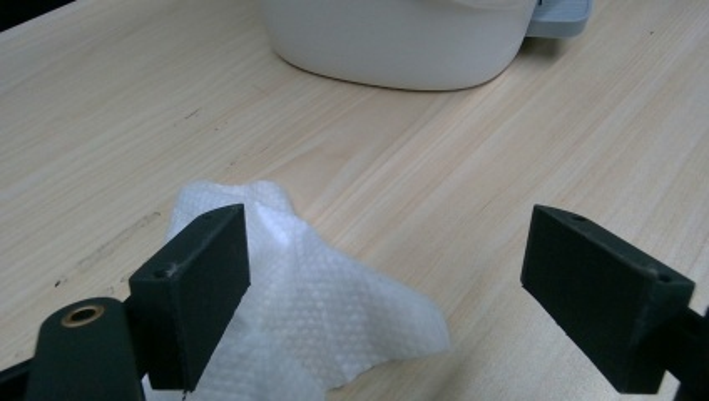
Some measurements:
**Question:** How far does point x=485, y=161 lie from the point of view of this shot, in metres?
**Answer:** 0.194 m.

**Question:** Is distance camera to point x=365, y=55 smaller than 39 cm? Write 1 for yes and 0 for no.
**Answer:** 1

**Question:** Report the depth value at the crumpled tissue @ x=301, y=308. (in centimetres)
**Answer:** 13.8 cm.

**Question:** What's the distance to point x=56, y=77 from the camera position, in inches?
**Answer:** 11.1 in.

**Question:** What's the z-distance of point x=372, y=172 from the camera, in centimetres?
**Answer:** 19.5 cm.

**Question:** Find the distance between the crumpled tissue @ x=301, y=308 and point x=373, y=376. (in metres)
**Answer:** 0.039 m.

